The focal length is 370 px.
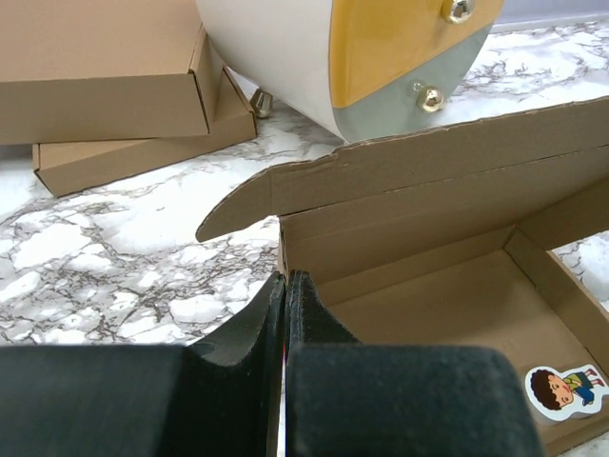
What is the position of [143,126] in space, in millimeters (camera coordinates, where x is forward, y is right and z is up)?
(329, -146, 95)

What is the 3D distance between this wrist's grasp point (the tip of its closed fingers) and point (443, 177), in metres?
0.08

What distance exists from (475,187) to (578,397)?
0.15 m

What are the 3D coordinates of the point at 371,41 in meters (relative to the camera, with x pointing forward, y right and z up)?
(0.238, 0.041, 0.123)

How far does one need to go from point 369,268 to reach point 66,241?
254mm

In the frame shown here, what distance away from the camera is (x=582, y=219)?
0.23 m

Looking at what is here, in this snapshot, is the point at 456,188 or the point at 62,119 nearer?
the point at 456,188

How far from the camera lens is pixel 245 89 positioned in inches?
17.43

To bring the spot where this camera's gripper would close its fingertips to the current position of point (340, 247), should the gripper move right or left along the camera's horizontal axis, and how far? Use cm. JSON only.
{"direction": "right", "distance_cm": 2.4}

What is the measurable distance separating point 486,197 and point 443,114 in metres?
0.26

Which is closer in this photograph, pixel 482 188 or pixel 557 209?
pixel 482 188

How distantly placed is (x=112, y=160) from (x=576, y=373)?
39.6 cm

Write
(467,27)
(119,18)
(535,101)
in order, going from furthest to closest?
(535,101), (119,18), (467,27)

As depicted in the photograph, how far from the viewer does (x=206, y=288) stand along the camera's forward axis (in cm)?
28.6

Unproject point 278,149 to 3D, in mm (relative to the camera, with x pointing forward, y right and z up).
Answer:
(380, -30, 85)

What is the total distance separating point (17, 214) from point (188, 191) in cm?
15.2

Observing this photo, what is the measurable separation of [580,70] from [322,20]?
42.6cm

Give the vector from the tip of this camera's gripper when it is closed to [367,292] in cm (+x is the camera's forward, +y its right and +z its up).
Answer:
(12.3, 5.1, -2.5)

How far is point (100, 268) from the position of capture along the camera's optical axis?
0.30 metres

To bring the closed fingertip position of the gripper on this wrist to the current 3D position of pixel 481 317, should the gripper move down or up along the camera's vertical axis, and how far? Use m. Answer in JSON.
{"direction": "down", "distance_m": 0.041}

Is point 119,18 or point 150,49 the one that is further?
point 119,18

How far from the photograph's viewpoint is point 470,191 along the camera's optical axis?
17.8 cm

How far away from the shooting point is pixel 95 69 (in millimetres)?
299

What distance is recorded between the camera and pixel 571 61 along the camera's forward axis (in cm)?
48.2

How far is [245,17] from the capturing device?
0.28 metres

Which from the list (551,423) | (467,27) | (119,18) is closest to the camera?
(551,423)

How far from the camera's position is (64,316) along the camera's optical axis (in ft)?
0.89
